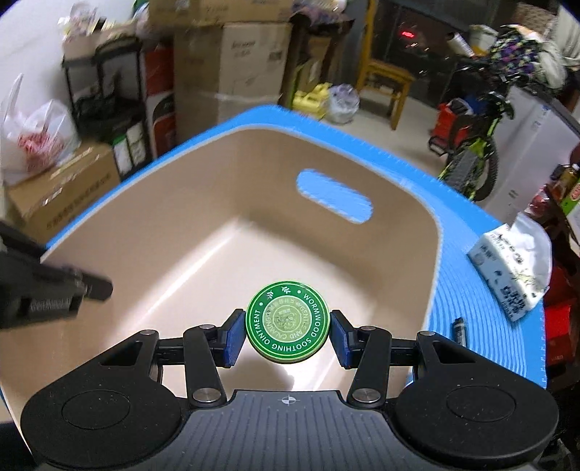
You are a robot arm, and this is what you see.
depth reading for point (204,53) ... 66.6 centimeters.
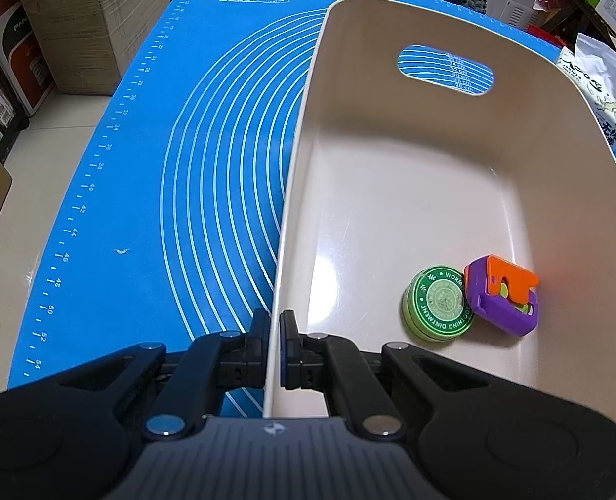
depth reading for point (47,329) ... 19.6 centimeters.
